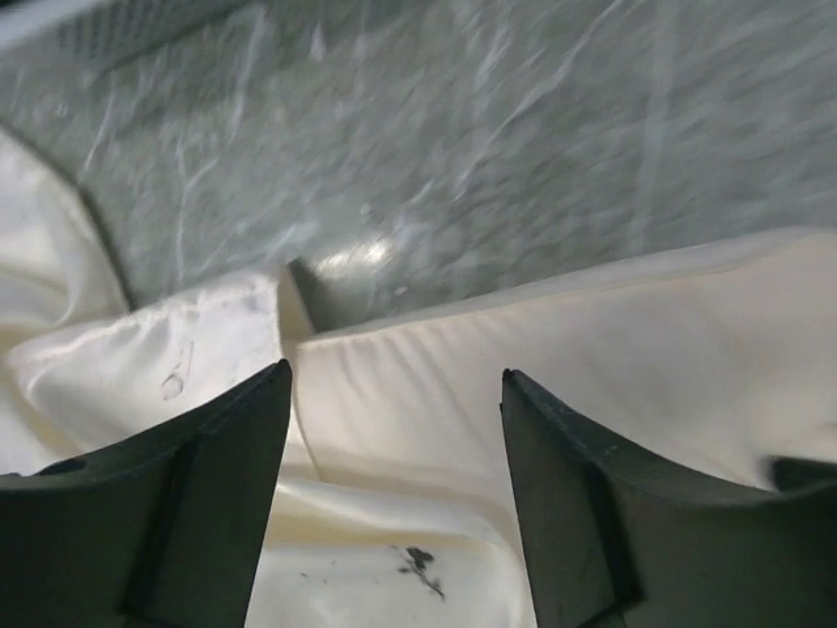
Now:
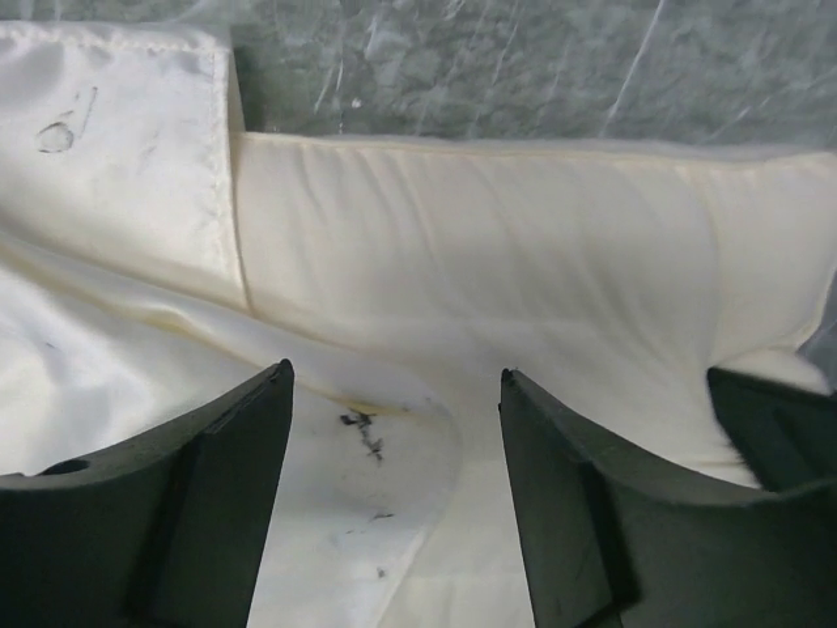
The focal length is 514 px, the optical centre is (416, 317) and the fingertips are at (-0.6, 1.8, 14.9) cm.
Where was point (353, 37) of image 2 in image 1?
[386, 238]
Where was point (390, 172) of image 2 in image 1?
[414, 347]
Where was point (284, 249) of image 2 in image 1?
[341, 432]
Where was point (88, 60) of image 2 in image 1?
[185, 323]
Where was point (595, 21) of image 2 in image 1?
[595, 149]
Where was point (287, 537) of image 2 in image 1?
out of view
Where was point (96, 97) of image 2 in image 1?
[193, 348]
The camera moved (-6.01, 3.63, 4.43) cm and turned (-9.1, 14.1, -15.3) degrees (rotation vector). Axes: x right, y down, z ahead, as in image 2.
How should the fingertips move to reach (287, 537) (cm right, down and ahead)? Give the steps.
Match in image 1: out of view, so can't triangulate
Depth by eye ≈ 21.3 cm
Right of the camera = (x − centre x) × depth ÷ focal length = (287 − 416) × 21.3 ÷ 514 = -5.3 cm
Down from the camera = (y − centre y) × depth ÷ focal length = (537 − 317) × 21.3 ÷ 514 = 9.1 cm
Offset = (right, down, depth) − fingertips = (-5.3, 9.1, 21.3) − (-0.6, 1.8, 14.9) = (-4.7, 7.3, 6.4) cm
Would the fingertips close on that exact spot? no
